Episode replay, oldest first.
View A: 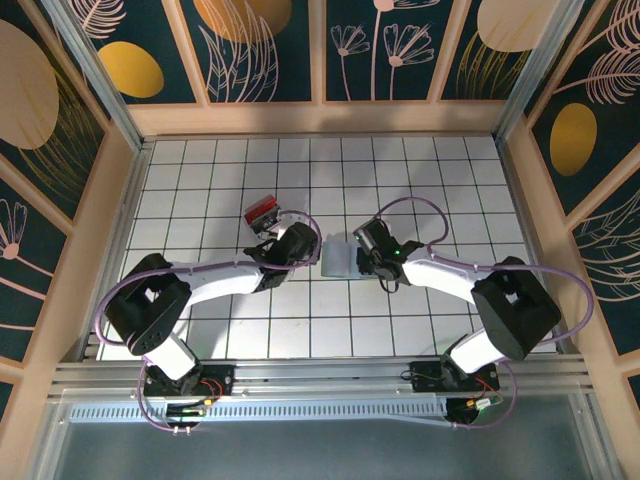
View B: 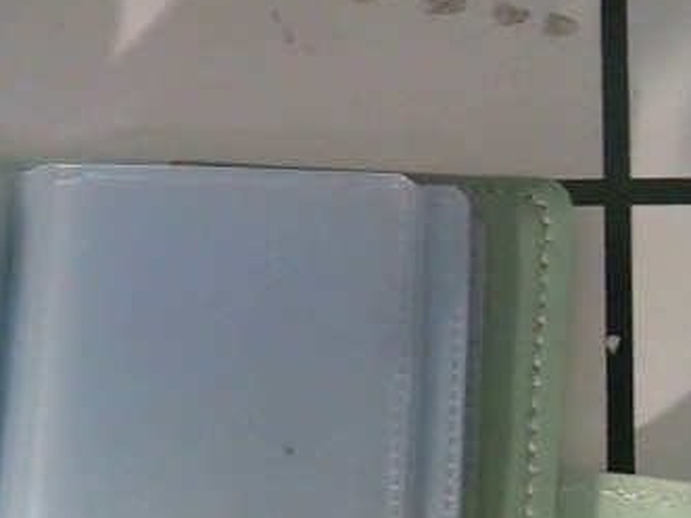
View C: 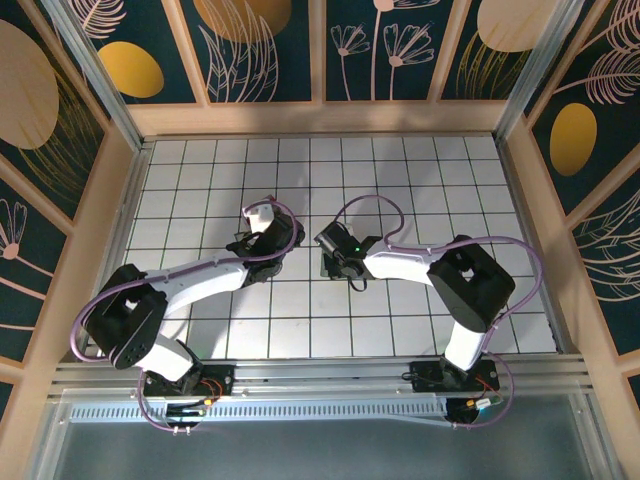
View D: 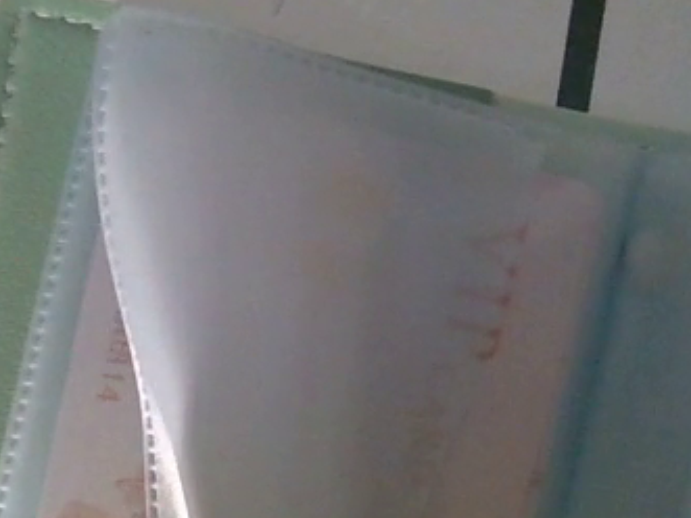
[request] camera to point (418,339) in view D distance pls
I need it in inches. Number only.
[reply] 3.8
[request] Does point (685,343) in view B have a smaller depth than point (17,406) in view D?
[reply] no
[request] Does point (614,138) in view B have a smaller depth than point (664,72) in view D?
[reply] no
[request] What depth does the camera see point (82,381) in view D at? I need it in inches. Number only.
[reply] 3.9
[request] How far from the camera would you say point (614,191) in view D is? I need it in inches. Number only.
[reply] 4.0
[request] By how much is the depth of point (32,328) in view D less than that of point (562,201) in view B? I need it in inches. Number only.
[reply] 1.0
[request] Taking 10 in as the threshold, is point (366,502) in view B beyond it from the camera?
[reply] no
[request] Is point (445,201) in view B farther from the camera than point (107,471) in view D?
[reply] yes
